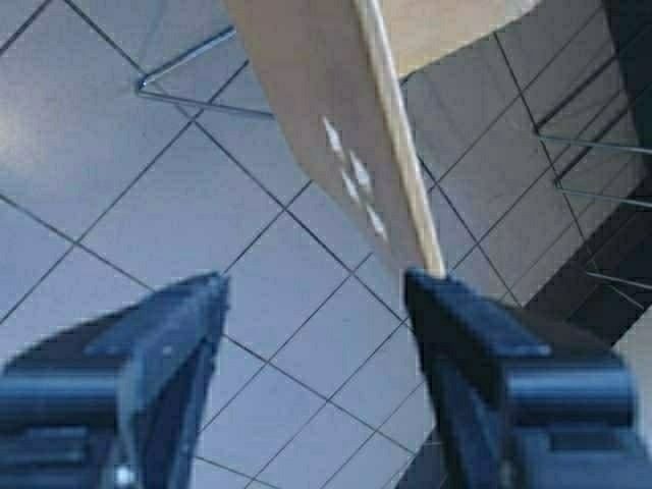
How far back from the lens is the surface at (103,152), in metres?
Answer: Its depth is about 1.131 metres.
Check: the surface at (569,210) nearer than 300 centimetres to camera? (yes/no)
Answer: Yes
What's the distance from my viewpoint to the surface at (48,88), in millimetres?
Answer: Roughly 1031 millimetres from the viewpoint.
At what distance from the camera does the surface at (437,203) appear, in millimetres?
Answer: Looks like 1565 millimetres.
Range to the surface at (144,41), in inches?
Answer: Estimated at 42.2 inches.
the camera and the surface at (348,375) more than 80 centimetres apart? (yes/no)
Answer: Yes
